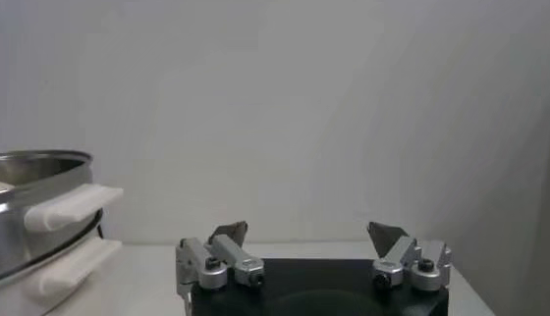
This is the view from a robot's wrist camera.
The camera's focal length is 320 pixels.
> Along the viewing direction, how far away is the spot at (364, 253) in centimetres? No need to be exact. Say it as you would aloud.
fifty-seven centimetres
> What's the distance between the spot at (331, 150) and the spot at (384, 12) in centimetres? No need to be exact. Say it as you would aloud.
twenty-five centimetres
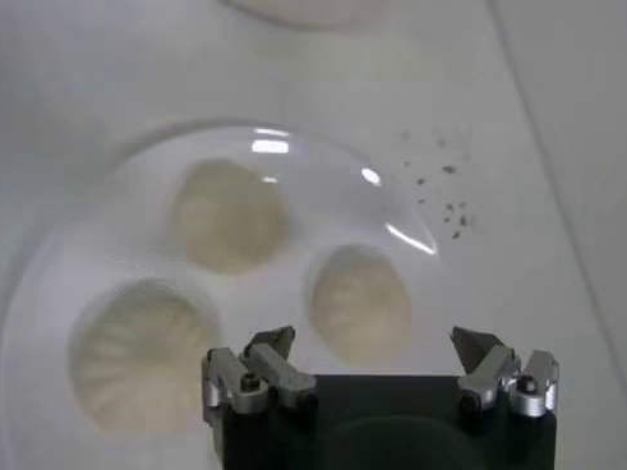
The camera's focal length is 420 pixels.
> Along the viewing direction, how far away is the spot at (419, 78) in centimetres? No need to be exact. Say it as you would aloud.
forty-four centimetres
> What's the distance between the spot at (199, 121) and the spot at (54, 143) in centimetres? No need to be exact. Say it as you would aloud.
ten centimetres
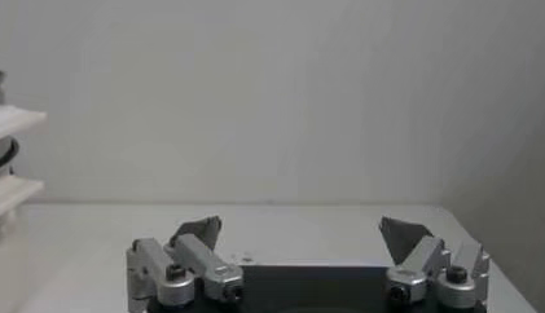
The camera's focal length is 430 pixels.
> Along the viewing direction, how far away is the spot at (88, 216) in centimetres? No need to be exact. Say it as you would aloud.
sixty-one centimetres
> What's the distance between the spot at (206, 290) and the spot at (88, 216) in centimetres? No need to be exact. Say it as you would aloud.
fifty-two centimetres
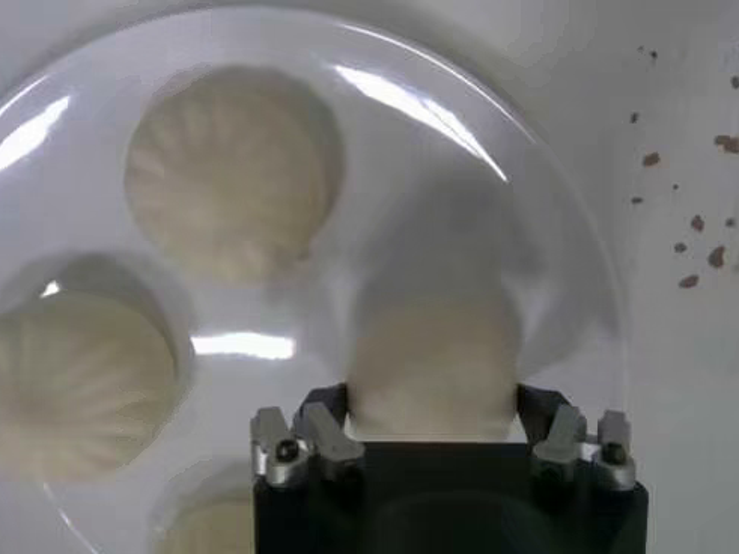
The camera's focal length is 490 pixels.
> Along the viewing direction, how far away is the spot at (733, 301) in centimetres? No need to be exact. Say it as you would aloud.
twenty-four centimetres
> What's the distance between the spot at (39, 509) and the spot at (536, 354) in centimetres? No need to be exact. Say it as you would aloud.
twenty-five centimetres
